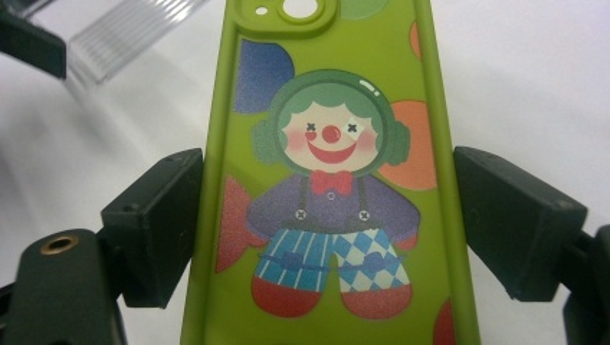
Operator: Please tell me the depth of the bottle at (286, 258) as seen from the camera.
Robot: This image doesn't seem to have a bottle in it.
